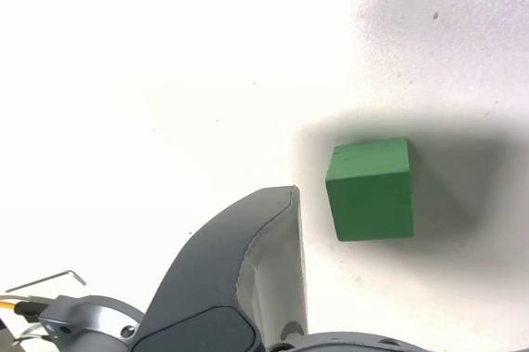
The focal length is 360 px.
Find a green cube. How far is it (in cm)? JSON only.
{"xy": [371, 189], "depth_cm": 17.5}
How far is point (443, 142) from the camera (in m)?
0.193
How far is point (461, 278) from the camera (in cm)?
24.4
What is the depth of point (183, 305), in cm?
7.7
